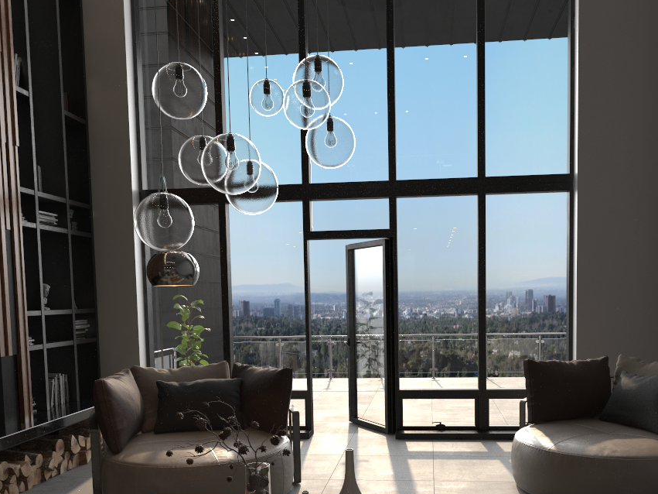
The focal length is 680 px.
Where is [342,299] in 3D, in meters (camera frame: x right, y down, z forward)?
(0.47, 1.89, 24.50)

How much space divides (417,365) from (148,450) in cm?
309

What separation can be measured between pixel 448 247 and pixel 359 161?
1224mm

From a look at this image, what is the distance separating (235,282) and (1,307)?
2393mm

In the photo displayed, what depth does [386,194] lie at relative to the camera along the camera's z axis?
673 centimetres

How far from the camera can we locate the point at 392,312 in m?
6.74

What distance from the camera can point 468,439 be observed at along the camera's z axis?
6.31 m

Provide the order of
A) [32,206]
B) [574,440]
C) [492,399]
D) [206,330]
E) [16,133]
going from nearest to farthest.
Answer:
[574,440] < [16,133] < [32,206] < [492,399] < [206,330]

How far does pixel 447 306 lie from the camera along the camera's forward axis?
6670 millimetres

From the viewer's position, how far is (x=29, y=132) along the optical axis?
6050 mm

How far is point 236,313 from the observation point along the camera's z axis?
698cm

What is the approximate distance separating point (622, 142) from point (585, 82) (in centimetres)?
63

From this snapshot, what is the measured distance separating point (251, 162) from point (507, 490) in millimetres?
3169

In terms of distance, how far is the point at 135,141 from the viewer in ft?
23.3

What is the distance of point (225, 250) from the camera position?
22.7 feet

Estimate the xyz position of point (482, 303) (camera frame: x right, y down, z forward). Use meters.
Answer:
(1.49, 0.54, 6.52)

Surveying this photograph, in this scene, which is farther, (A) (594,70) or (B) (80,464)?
(A) (594,70)

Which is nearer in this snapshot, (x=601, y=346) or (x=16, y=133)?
(x=16, y=133)

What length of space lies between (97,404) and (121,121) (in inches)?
135

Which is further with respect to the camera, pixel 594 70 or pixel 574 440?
pixel 594 70

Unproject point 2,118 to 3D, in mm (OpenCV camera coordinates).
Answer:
(-2446, -945, 5388)

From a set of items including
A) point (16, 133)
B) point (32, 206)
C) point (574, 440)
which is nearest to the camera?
point (574, 440)

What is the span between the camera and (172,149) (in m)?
7.19
